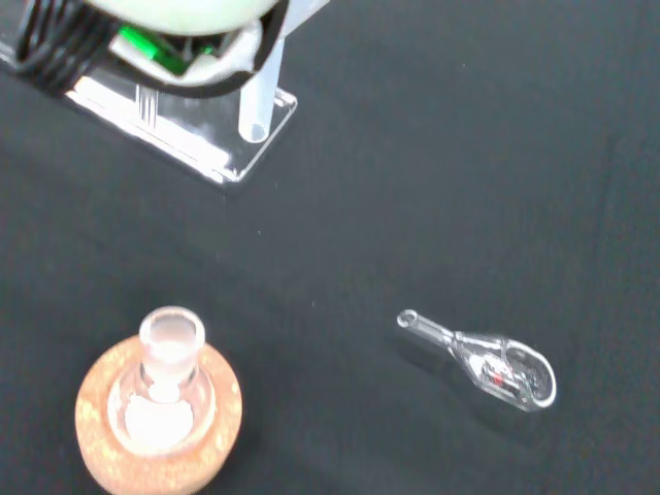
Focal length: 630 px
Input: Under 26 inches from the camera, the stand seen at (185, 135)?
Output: yep
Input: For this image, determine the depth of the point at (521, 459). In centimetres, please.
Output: It's 38.3 centimetres away.
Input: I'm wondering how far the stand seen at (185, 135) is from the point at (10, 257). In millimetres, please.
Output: Close to 140 millimetres.
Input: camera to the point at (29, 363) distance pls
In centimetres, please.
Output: 33.3 centimetres from the camera.
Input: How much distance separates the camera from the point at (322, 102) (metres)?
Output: The depth is 0.496 metres.
